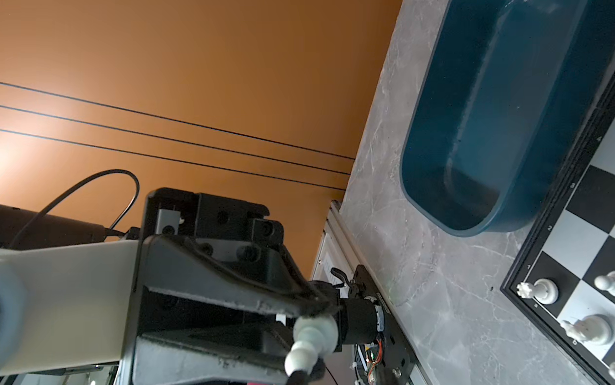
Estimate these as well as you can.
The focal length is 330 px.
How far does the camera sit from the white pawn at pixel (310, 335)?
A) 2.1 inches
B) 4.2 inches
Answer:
B
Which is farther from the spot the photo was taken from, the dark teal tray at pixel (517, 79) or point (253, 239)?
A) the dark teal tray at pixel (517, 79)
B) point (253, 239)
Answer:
A
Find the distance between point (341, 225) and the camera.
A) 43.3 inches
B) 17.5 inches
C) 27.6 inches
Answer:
C
